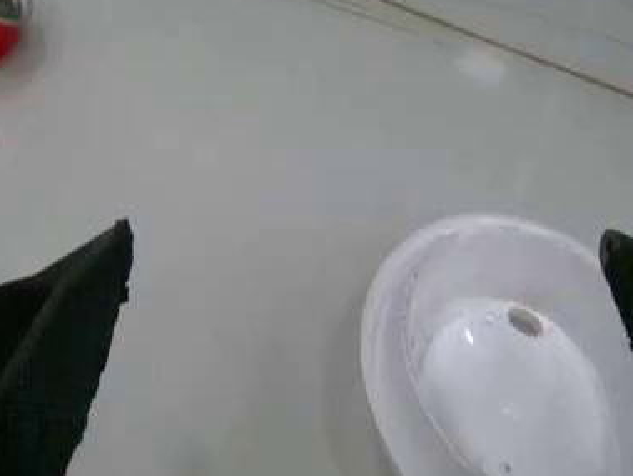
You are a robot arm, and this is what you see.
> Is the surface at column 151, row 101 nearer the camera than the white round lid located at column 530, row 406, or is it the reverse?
Closer: the white round lid located at column 530, row 406
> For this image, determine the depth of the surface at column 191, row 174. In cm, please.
It's roughly 21.9 centimetres from the lens.
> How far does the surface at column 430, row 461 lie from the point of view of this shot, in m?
Depth: 0.157 metres.
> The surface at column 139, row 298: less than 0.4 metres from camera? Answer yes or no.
yes
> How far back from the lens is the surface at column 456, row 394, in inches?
It's roughly 6.8 inches from the lens.
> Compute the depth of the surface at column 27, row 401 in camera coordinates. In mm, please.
It's 78 millimetres away.
